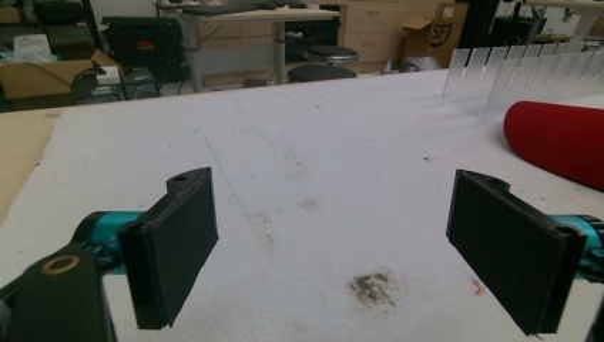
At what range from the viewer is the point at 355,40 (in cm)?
289.2

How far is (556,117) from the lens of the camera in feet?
0.87

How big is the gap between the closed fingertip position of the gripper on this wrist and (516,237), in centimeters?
5.9

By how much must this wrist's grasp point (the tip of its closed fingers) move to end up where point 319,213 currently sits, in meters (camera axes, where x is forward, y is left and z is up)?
(0.096, -0.002, -0.021)

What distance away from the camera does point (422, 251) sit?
7.16 inches

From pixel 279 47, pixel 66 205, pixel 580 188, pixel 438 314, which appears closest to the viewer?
pixel 438 314

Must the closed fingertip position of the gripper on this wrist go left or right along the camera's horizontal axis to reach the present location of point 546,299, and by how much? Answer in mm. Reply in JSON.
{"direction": "right", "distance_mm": 41}

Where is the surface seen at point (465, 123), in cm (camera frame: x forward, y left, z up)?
(35.6, -18.9, 5.5)

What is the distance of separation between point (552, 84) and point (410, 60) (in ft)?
7.56

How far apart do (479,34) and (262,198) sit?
3.12 m

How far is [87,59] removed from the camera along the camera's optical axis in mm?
2162

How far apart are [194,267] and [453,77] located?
418 mm

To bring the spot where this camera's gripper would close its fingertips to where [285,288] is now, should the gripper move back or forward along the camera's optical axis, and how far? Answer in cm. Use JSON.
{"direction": "forward", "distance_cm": 4.4}

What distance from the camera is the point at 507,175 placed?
259 mm

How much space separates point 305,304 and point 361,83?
1.286 feet

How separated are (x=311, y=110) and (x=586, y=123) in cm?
25.4

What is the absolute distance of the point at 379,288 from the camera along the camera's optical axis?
0.16 metres

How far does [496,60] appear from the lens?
404 millimetres

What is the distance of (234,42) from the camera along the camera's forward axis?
94.36 inches

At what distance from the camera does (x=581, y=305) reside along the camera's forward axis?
0.15 metres

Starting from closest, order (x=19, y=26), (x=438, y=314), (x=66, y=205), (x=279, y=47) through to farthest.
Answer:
1. (x=438, y=314)
2. (x=66, y=205)
3. (x=279, y=47)
4. (x=19, y=26)

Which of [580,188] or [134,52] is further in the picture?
[134,52]

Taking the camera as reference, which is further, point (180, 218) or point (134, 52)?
point (134, 52)

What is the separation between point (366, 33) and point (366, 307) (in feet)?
10.18

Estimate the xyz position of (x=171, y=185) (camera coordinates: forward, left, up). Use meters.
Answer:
(0.086, 0.036, -0.004)

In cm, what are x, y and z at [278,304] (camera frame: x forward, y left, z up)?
(14.9, 1.1, -6.4)

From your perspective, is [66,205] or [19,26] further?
[19,26]
